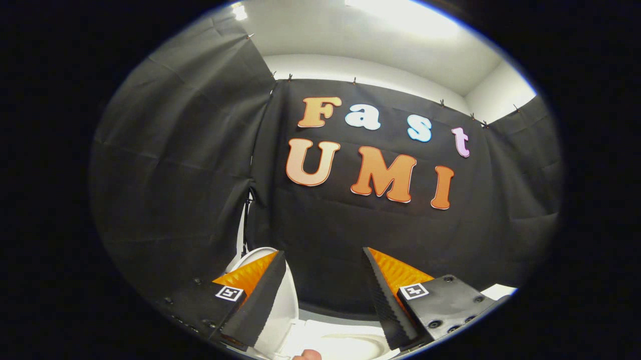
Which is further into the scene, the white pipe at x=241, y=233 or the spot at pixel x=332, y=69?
The spot at pixel x=332, y=69, I'd say.
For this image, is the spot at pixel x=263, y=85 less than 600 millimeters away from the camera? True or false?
false
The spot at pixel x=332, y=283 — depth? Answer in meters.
About 0.990 meters from the camera.
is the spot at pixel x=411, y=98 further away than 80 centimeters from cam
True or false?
true
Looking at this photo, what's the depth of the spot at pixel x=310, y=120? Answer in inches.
Maybe 46.7 inches.
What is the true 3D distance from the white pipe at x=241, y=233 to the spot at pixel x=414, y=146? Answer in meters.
Close to 1.498 meters.
